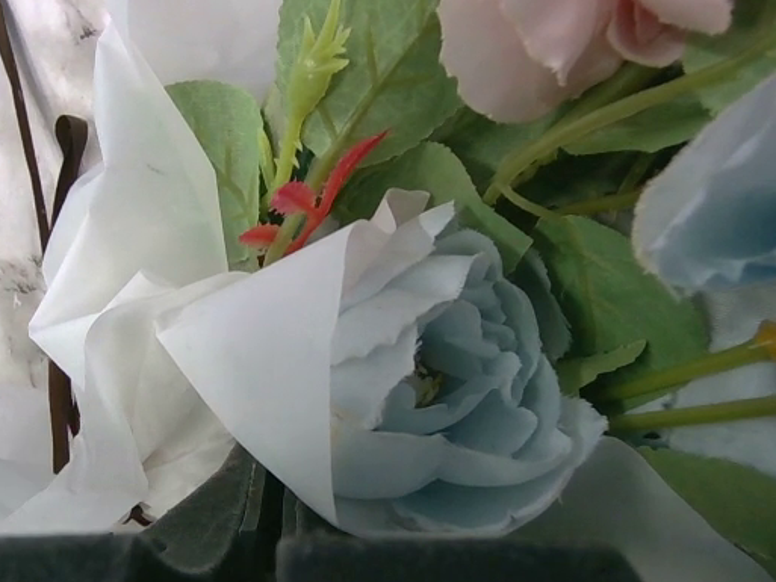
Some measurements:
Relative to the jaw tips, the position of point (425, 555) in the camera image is lower.
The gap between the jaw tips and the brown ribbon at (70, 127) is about 12.6cm.
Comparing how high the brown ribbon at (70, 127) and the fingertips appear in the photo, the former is higher.
